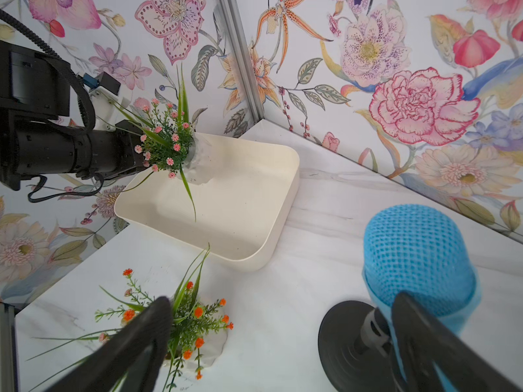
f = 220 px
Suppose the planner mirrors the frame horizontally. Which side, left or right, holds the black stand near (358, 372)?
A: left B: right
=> A
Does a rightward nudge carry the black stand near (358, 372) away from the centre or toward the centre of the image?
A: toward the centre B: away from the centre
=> B
